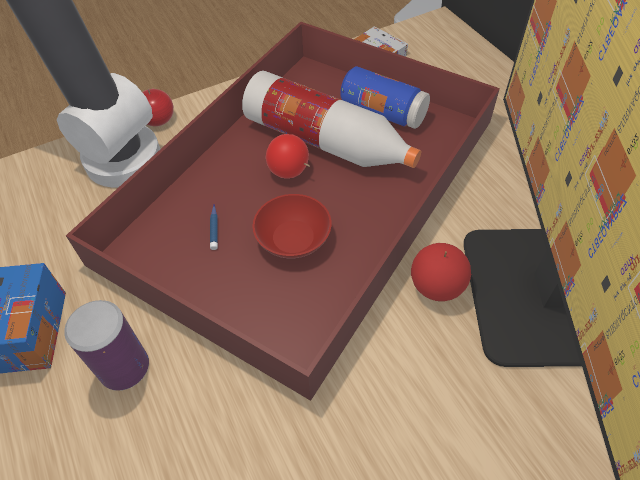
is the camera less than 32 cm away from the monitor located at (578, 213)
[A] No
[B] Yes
[A]
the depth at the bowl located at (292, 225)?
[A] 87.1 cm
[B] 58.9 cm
[A]
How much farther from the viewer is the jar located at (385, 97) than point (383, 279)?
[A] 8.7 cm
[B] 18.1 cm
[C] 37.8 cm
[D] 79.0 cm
[B]
